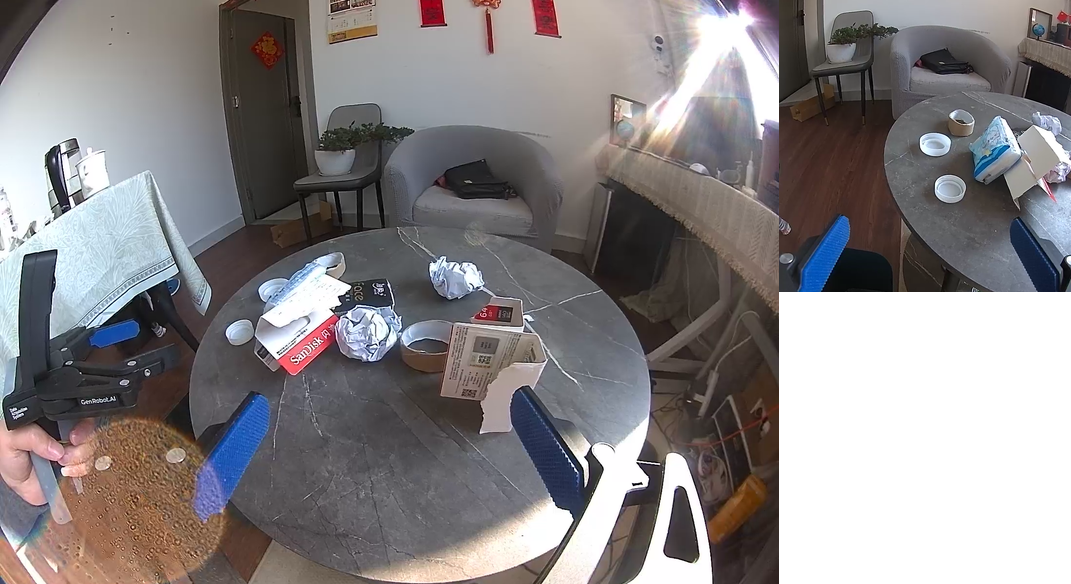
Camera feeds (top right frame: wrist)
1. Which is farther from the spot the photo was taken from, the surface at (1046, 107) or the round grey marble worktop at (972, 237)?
The surface at (1046, 107) sits farther back.
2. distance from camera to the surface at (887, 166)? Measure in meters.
Roughly 0.234m.
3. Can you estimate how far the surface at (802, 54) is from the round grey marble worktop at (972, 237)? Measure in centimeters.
Just about 293.9cm.
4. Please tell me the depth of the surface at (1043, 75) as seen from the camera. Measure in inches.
I'd estimate 53.9in.
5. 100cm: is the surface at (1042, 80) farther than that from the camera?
yes
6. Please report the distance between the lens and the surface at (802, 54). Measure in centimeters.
Maybe 216.0cm.
